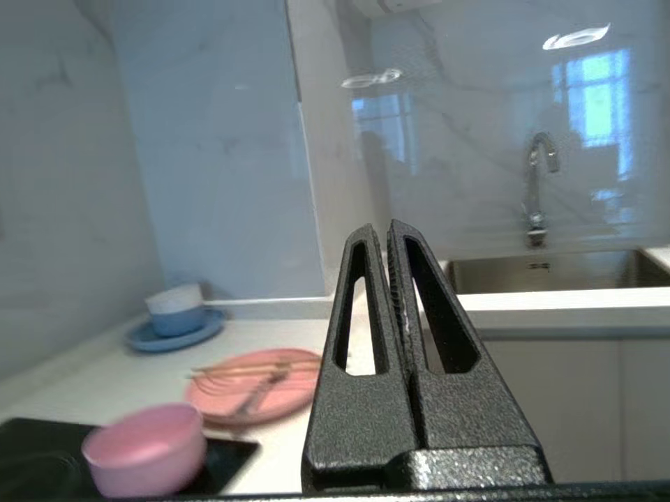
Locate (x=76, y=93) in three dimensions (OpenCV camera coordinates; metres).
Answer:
(-0.520, -0.317, 0.919)

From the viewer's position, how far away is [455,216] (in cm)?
153.0

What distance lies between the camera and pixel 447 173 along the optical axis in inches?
59.31

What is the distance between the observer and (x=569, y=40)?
1.273 meters

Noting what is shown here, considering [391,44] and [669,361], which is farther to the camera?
[391,44]

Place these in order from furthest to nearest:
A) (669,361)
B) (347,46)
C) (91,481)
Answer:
(347,46) → (669,361) → (91,481)

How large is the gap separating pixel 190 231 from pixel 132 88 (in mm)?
340

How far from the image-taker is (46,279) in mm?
848

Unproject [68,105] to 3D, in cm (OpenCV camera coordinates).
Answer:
(-52.5, -28.6, 89.8)

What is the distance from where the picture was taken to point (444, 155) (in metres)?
1.493

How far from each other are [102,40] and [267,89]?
1.298ft

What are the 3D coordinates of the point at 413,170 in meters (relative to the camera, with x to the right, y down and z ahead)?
(0.264, -0.275, 1.546)

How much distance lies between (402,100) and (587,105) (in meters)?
0.555

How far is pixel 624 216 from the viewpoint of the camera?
4.375ft

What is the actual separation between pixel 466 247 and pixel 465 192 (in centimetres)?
18.5

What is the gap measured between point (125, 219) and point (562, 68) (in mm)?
1249

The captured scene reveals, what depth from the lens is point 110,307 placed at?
0.980 m

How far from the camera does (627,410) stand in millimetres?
830

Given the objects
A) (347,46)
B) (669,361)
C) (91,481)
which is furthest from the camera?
(347,46)

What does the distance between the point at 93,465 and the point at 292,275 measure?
1.924 ft

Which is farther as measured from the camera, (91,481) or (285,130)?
(285,130)

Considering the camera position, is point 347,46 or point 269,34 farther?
point 347,46

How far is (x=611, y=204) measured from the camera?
1340 millimetres
